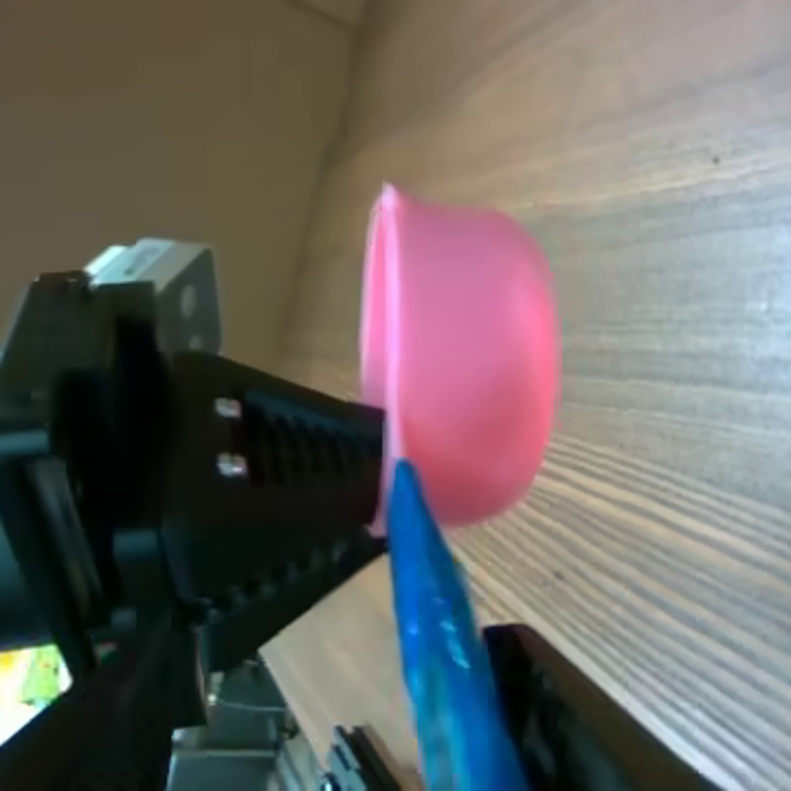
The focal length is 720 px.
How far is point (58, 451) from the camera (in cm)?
12.6
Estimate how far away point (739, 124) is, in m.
0.297
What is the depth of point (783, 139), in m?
0.277
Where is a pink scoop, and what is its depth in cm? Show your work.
Location: (458, 295)
Opposite edges: (459, 209), (459, 524)
Size in the image = 524 - 209 = 315 px
Real size ≈ 6.3 cm
Depth = focal length × real size / size in the image = 720 × 6.3 / 315 = 14.4 cm
